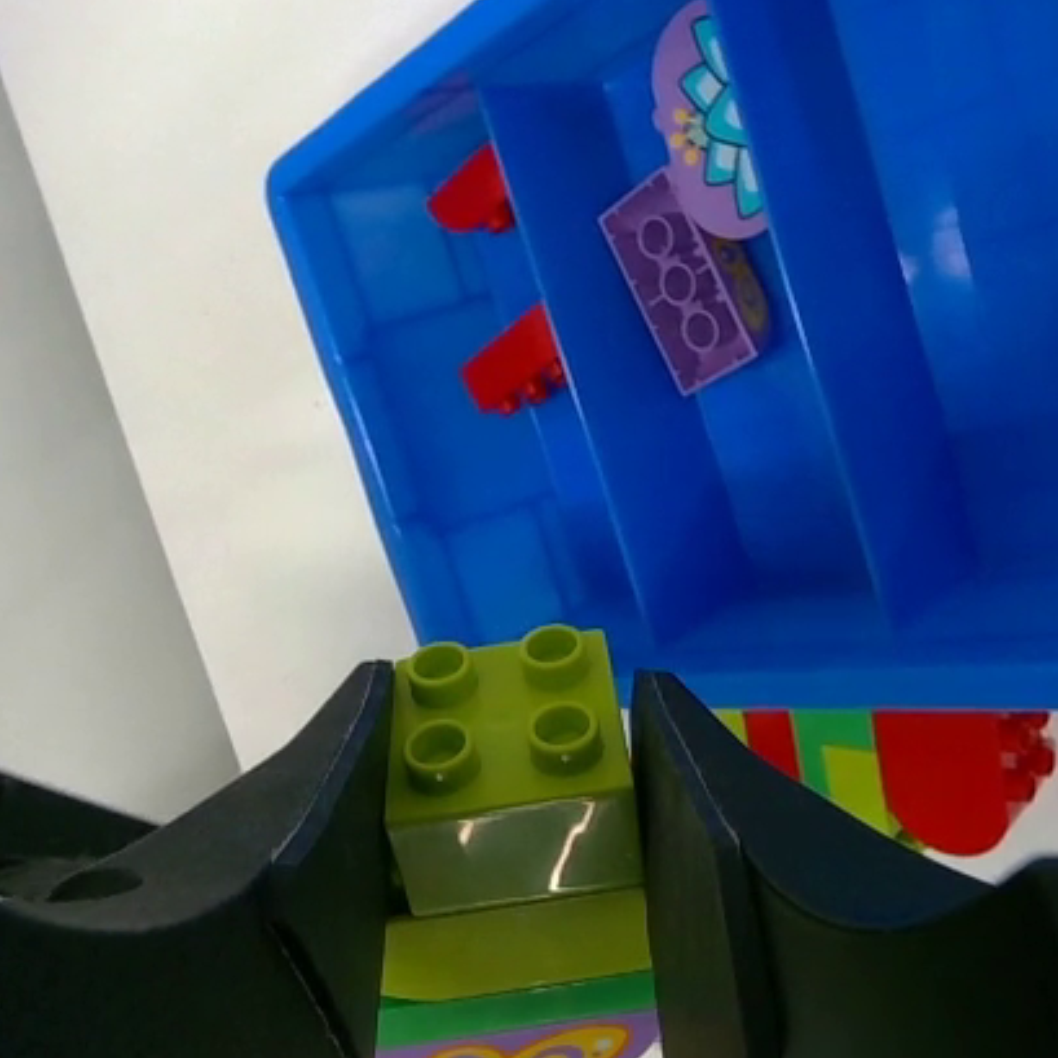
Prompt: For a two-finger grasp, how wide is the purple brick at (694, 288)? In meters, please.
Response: ~0.036 m

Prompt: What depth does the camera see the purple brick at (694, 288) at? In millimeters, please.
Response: ~310 mm

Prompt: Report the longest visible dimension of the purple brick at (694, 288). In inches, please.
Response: ~2.5 in

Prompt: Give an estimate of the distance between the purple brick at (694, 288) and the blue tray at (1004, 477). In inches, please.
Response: ~4.1 in

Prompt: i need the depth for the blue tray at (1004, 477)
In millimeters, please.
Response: ~284 mm

